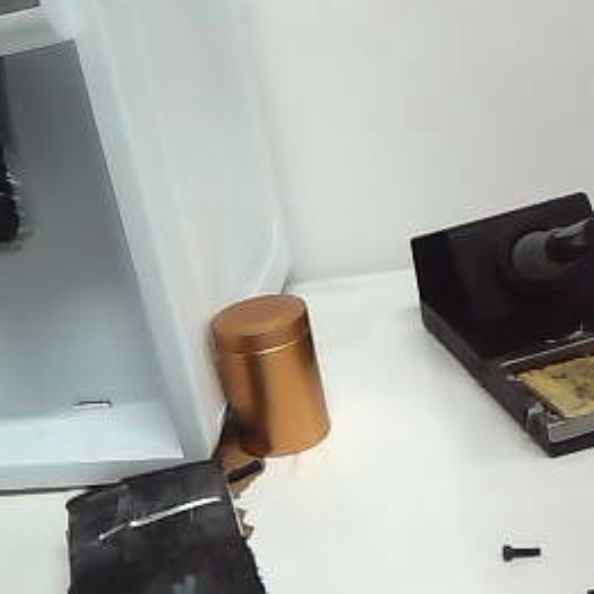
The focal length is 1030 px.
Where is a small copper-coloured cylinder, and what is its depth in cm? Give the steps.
Pixel: (259, 332)
Edge pixels: (253, 297), (284, 451)
Size in pixels = sqrt((284 - 253)**2 + (451 - 297)**2) = 157 px
True size ~ 7.3 cm
Distance = focal length * true size / size in pixels = 1030 * 7.3 / 157 = 47.9 cm
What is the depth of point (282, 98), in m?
0.63
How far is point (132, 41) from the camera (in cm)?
41.2
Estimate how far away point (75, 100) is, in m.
0.44
